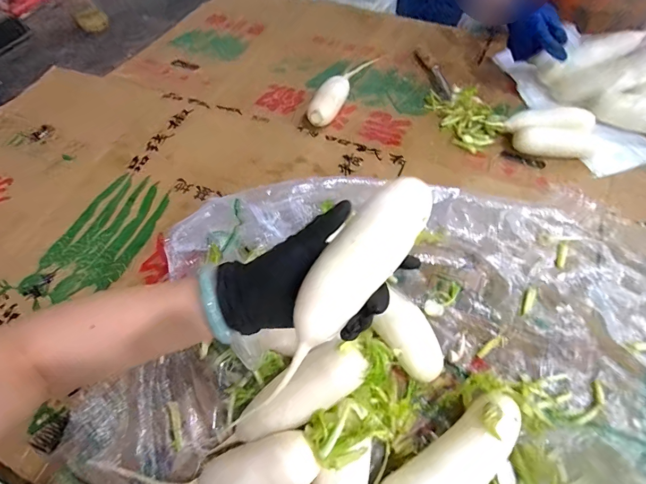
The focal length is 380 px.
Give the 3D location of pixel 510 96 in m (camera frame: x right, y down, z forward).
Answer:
(0.378, -0.295, 0.766)

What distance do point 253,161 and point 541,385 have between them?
22.83 inches

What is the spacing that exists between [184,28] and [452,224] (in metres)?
0.89

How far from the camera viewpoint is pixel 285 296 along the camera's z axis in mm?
309

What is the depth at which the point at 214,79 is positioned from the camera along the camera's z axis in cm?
87.7

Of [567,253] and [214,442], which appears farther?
[567,253]

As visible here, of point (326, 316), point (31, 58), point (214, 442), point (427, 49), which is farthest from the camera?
point (31, 58)

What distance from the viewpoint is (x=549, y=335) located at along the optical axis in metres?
0.51

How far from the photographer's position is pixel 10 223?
0.69 meters

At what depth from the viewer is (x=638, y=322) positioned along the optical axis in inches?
19.99

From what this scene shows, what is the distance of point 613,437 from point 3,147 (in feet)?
3.78

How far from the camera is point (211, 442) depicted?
0.46 m

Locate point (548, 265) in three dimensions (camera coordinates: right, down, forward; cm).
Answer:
(33.3, 3.5, 56.0)

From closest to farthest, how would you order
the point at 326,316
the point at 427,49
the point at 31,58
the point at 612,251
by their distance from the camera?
the point at 326,316 → the point at 612,251 → the point at 427,49 → the point at 31,58

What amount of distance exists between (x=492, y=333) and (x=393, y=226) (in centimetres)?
31.4

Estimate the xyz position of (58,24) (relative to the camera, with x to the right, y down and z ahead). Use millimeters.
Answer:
(-745, -613, 1068)

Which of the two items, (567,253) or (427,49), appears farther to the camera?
(427,49)

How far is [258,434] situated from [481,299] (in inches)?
13.78

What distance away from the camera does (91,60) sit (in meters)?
1.06

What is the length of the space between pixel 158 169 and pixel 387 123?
0.46 meters

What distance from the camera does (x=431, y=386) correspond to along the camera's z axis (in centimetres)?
47.9

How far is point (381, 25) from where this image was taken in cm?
91.9

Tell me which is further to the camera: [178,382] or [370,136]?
[370,136]
